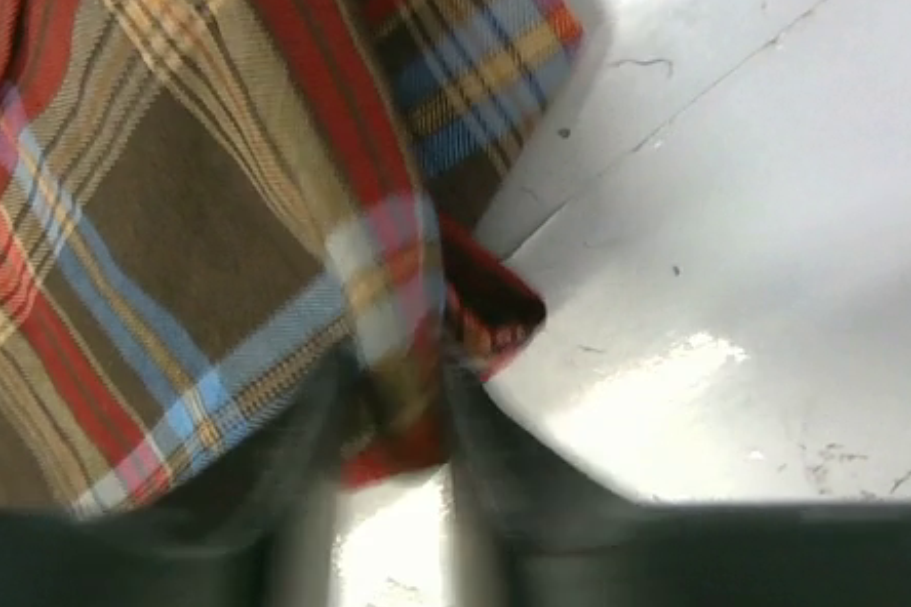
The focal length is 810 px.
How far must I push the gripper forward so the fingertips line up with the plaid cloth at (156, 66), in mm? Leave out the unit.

41

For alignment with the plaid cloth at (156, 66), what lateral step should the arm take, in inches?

left: 1.7

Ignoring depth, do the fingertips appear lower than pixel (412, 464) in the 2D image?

no

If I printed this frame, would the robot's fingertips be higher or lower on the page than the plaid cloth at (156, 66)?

lower

